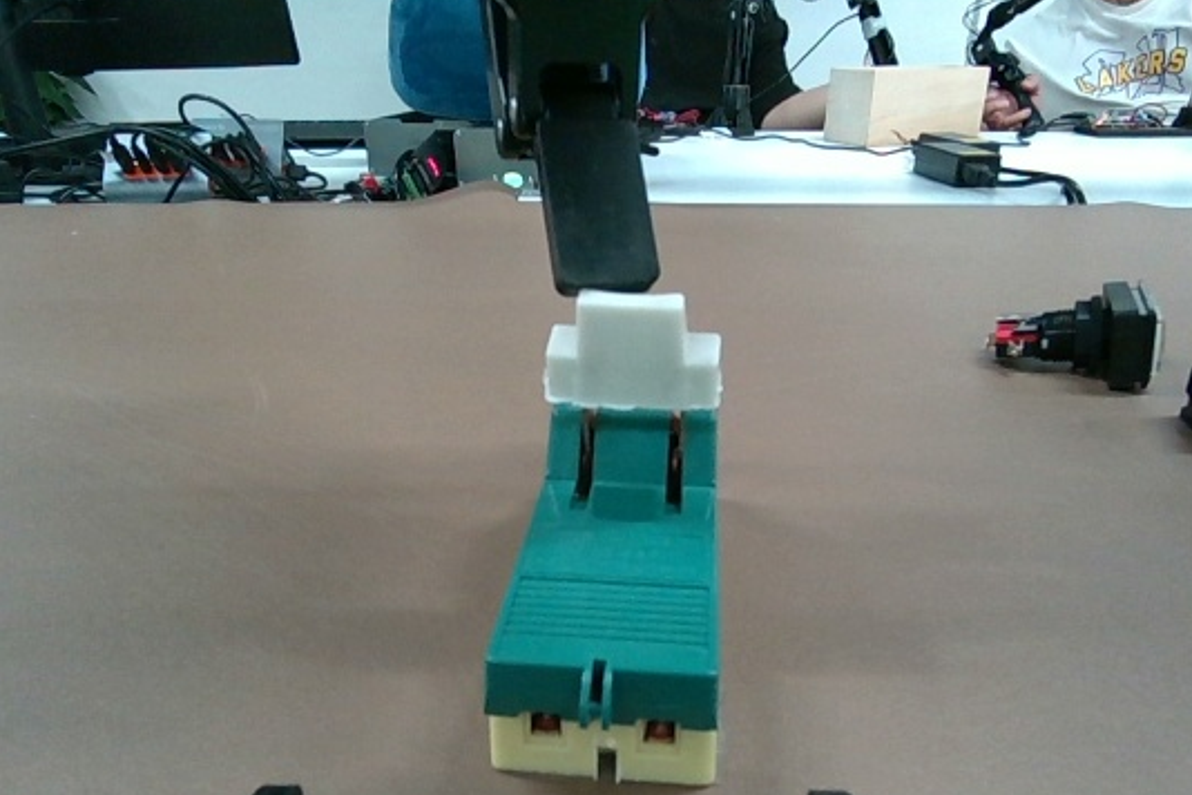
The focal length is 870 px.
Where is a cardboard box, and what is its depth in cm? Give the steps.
Pixel: (878, 106)
Endpoints: (827, 107), (981, 107)
Size in the image = 981 - 827 = 154 px
True size: about 19.9 cm
Distance = focal length * true size / size in the image = 870 * 19.9 / 154 = 112.4 cm
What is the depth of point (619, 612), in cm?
16.9
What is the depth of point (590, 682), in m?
0.153
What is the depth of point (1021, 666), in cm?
19.9
